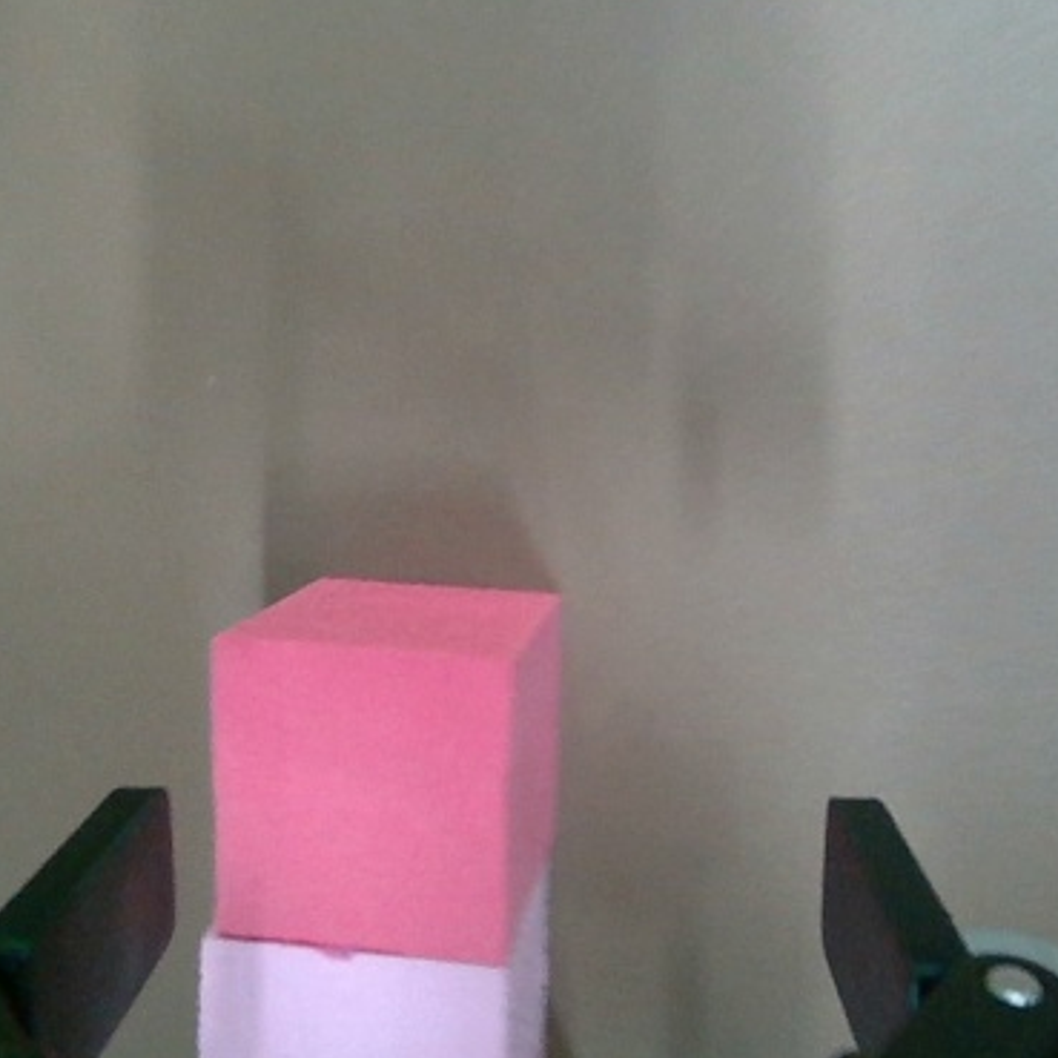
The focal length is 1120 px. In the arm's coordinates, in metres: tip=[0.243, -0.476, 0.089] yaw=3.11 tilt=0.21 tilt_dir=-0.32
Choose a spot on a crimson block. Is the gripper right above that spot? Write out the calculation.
Crimson block: at (385, 766)
Going straight down, the gripper lands at: (611, 685)
Error right in the picture ~ -0.032 m
Error up in the picture ~ -0.001 m
Picture right, in the arm's axes = (cos(yaw), sin(yaw)) = (cos(3.11), sin(3.11)) = (-1.000, 0.032)
Picture up, in the arm's axes = (-sin(yaw), cos(yaw)) = (-0.032, -1.000)
Move = error right * picture right + error up * picture up = -0.032 * (-1.000, 0.032) + (-0.001) * (-0.032, -1.000) = (0.032, 0.000) m
New position = tip + move = (0.243, -0.476) + (0.032, 0.000) = (0.275, -0.476) m
Distance to move = sqrt(0.032**2 + 0.000**2) = 0.032 m
Lined up (within 0.02 m)? 0.032 >= 0.02, so no
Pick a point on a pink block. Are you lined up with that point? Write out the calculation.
Pink block: at (379, 1025)
Going straight down, the gripper lands at: (611, 685)
Error right in the picture ~ -0.036 m
Error up in the picture ~ -0.053 m
Picture right, in the arm's axes = (cos(yaw), sin(yaw)) = (cos(3.11), sin(3.11)) = (-1.000, 0.032)
Picture up, in the arm's axes = (-sin(yaw), cos(yaw)) = (-0.032, -1.000)
Move = error right * picture right + error up * picture up = -0.036 * (-1.000, 0.032) + (-0.053) * (-0.032, -1.000) = (0.038, 0.052) m
New position = tip + move = (0.243, -0.476) + (0.038, 0.052) = (0.281, -0.424) m
Distance to move = sqrt(0.038**2 + 0.052**2) = 0.064 m
Lined up (within 0.02 m)? 0.064 >= 0.02, so no
